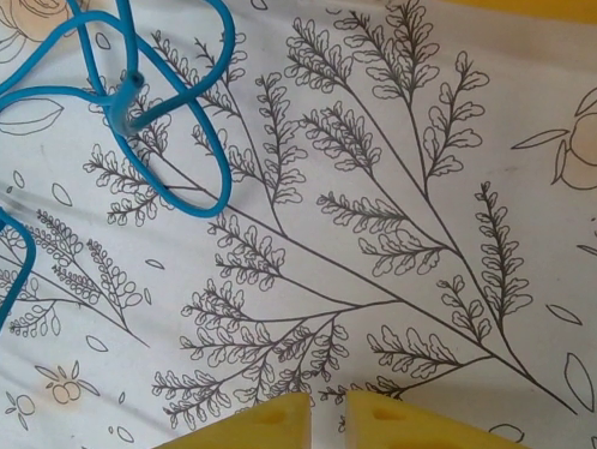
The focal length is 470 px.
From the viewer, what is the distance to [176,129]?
103 millimetres

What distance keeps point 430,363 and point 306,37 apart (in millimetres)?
69

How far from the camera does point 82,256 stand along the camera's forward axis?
0.375ft

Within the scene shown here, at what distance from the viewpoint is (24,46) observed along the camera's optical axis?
11.3 cm

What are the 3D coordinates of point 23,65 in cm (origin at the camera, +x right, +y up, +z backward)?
(-6.4, 3.7, -11.2)

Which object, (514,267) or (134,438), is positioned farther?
(134,438)

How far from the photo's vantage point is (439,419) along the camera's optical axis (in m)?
0.07

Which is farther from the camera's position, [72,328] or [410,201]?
[72,328]

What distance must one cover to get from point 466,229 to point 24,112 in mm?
105

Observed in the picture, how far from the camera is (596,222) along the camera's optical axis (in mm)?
80

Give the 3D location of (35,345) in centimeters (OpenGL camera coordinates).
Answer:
(-6.7, -3.1, -12.2)

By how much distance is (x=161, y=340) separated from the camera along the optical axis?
0.361 feet

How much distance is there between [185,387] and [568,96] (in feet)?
0.33

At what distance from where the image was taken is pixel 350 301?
0.311 feet

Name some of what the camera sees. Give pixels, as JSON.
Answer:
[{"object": "blue cable", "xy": [115, 115]}]

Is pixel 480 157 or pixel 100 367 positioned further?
pixel 100 367

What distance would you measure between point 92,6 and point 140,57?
1.7cm

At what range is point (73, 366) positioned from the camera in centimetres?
11.9
